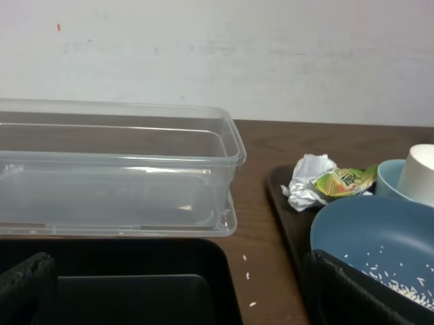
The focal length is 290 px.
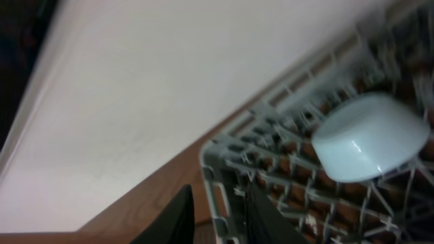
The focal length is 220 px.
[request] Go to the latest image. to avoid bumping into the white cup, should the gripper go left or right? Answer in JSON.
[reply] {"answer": "left"}
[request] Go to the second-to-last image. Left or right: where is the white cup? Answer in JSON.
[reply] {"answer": "right"}
